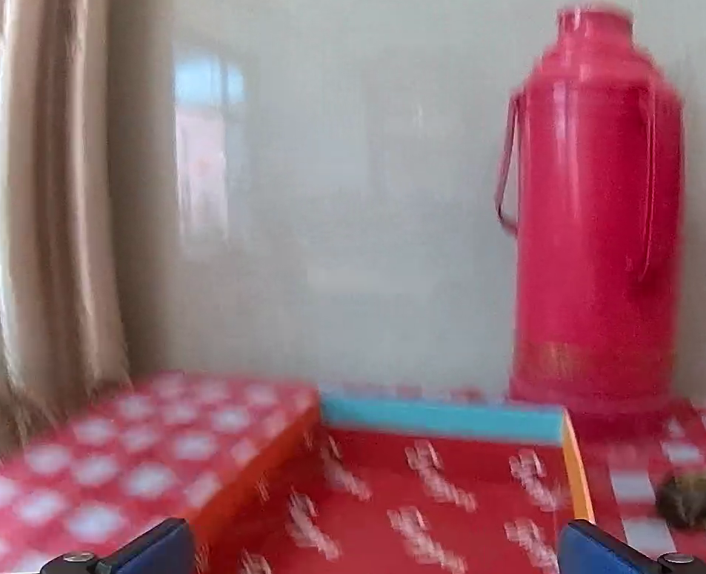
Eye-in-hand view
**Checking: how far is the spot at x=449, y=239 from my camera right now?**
About 567 mm.

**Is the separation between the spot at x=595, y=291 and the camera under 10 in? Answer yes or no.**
no

